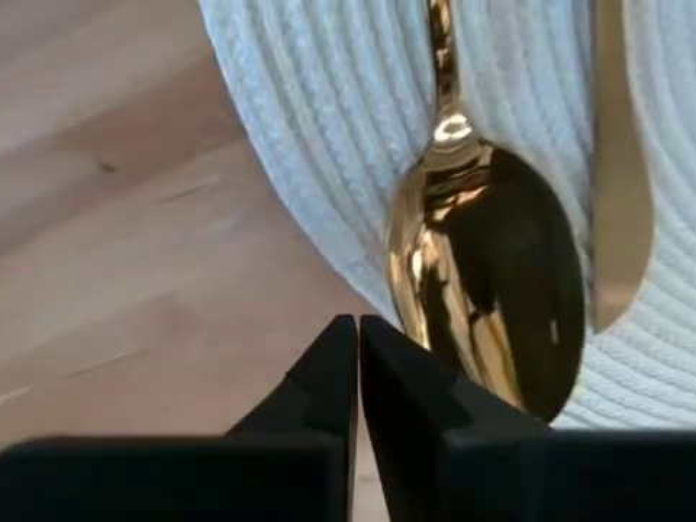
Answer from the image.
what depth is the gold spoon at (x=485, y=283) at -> The estimated depth of the gold spoon at (x=485, y=283) from the camera is 11.7 cm.
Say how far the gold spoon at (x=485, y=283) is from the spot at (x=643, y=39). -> The vector from the gold spoon at (x=485, y=283) to the spot at (x=643, y=39) has a length of 6.1 cm.
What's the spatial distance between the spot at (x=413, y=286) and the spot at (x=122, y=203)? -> The actual distance between the spot at (x=413, y=286) and the spot at (x=122, y=203) is close to 7.1 cm.
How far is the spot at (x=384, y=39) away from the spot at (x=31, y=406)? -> The straight-line distance between the spot at (x=384, y=39) and the spot at (x=31, y=406) is 13.2 cm.
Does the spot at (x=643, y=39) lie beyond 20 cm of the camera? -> no
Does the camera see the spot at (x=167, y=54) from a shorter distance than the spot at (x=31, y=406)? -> yes
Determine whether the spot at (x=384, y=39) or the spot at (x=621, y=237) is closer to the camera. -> When the spot at (x=384, y=39) and the spot at (x=621, y=237) are compared by distance to the camera, the closer is the spot at (x=384, y=39).
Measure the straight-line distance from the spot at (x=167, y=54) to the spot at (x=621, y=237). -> The segment joining the spot at (x=167, y=54) and the spot at (x=621, y=237) has a length of 11.5 cm.
